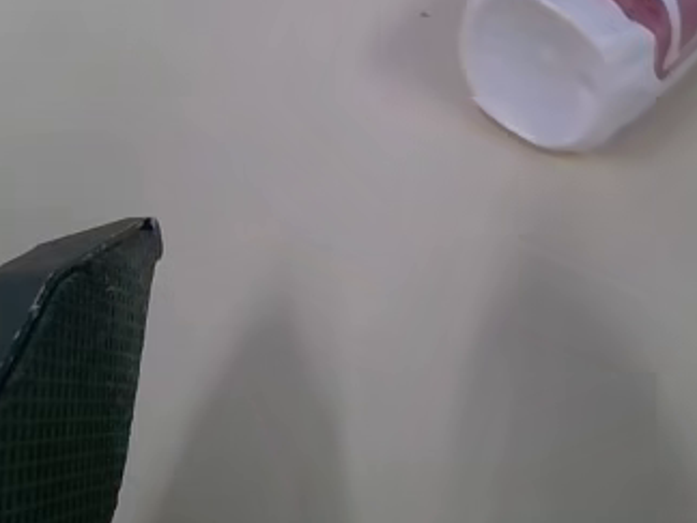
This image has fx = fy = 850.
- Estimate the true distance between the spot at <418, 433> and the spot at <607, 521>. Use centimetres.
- approx. 2.8 cm
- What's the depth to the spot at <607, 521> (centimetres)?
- approx. 11.6 cm
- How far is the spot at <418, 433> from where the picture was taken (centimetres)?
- approx. 12.4 cm
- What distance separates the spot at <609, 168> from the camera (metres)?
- approx. 0.166 m
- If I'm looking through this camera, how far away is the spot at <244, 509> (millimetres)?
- approx. 116 mm
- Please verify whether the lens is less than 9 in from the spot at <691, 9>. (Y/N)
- Y
